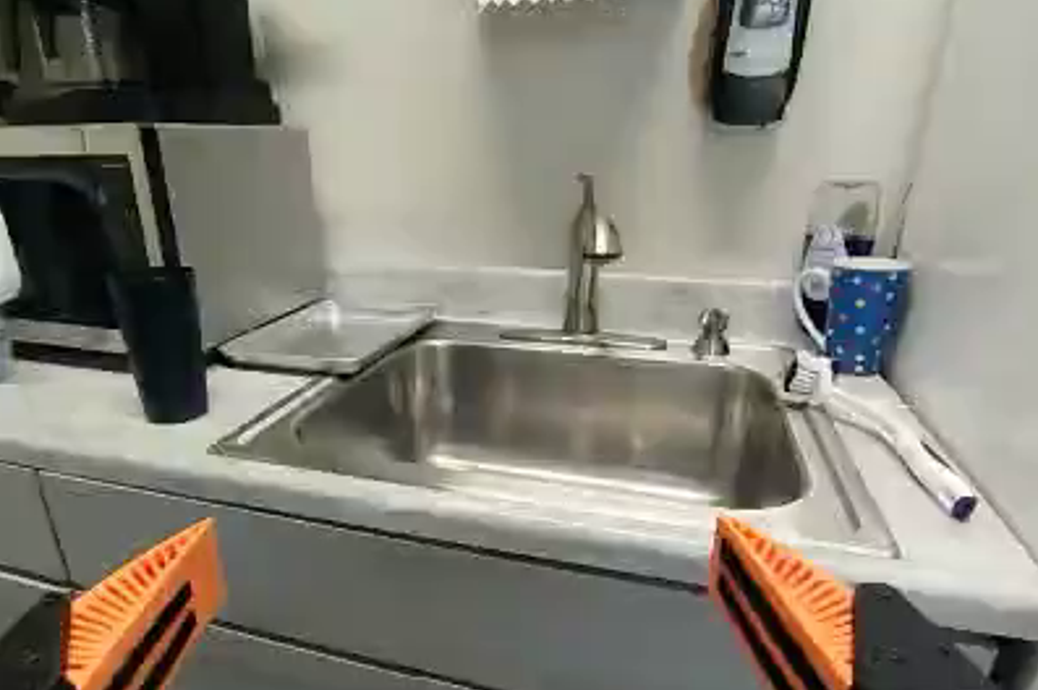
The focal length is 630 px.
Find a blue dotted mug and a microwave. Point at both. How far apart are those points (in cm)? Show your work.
Blue dotted mug: at (869, 286), depth ~ 76.9 cm
Microwave: at (98, 199), depth ~ 78.2 cm
Offset across the image ~ 96.5 cm
Depth offset = 78.2 - 76.9 = 1.3 cm
Straight-line distance = sqrt(offset across the image**2 + depth offset**2) = sqrt(96.5**2 + 1.3**2) = 96.5 cm
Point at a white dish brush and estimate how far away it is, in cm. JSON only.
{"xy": [811, 385], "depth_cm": 71.4}
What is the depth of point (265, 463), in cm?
62.7
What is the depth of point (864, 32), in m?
0.810
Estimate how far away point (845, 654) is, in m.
0.123
